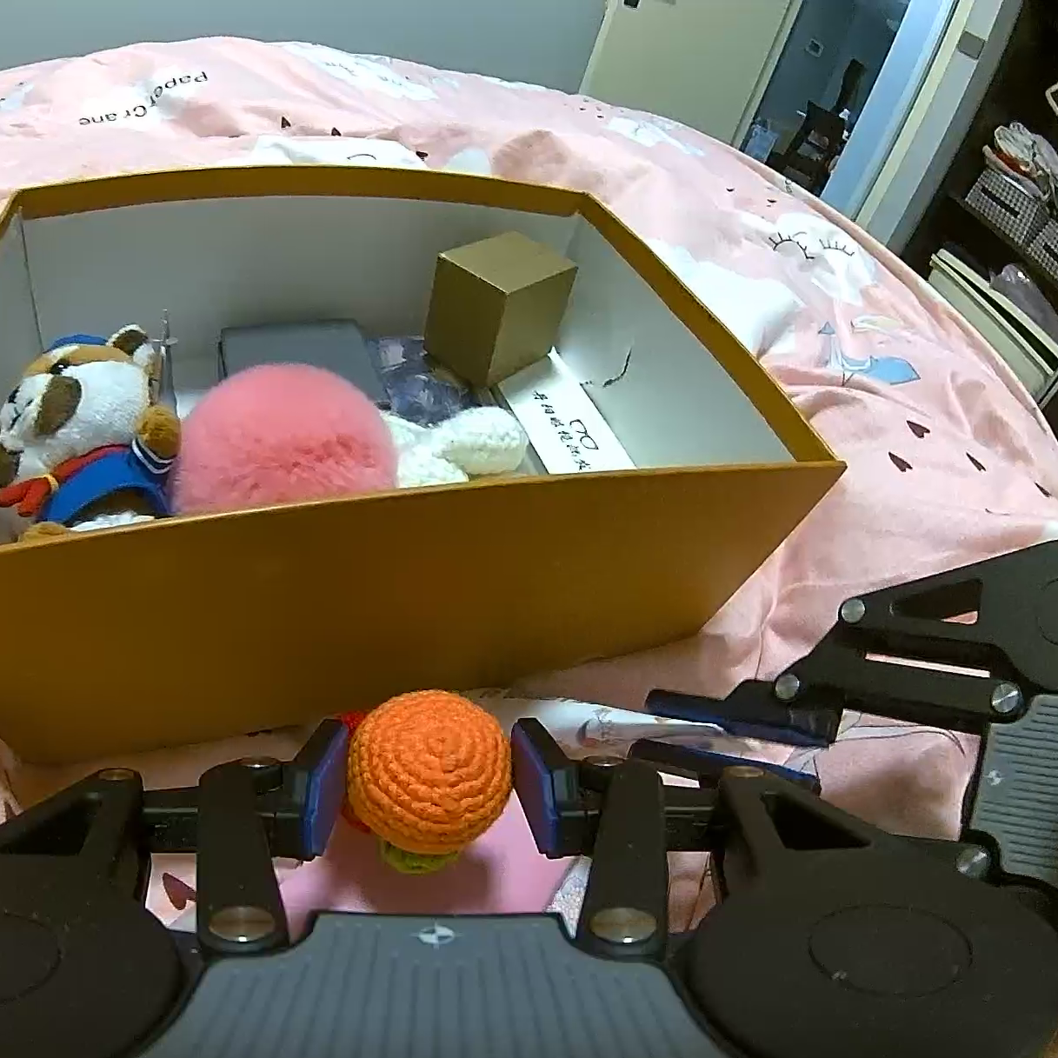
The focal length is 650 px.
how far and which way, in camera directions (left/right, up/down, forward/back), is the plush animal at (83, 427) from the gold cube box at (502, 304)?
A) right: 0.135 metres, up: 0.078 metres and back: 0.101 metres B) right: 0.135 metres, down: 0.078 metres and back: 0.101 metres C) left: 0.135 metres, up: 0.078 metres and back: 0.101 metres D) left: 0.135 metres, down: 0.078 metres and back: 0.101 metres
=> D) left: 0.135 metres, down: 0.078 metres and back: 0.101 metres
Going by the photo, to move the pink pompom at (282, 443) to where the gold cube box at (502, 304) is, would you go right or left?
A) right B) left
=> A) right
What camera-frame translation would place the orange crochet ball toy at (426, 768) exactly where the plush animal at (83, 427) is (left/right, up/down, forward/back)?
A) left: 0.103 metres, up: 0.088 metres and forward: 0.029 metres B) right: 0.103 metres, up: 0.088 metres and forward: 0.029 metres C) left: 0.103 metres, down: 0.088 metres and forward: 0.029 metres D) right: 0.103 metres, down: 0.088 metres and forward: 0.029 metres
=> A) left: 0.103 metres, up: 0.088 metres and forward: 0.029 metres
